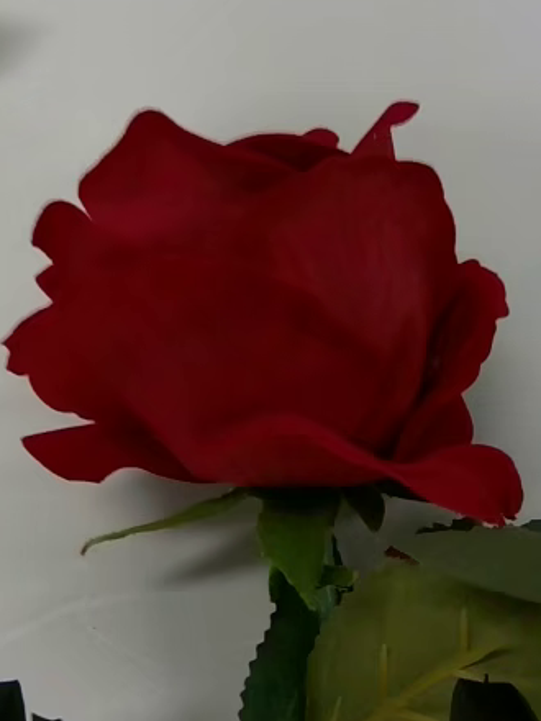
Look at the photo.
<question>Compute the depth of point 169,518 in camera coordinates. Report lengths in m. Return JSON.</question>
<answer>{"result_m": 0.148}</answer>
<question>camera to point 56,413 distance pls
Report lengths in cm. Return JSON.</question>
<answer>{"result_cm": 15.4}</answer>
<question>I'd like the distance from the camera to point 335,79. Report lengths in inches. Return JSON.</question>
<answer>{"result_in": 6.7}</answer>
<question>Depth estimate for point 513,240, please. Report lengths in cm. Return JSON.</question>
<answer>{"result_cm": 16.0}</answer>
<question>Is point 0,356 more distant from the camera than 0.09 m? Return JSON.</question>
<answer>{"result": true}</answer>
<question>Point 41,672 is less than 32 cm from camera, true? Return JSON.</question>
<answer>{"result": true}</answer>
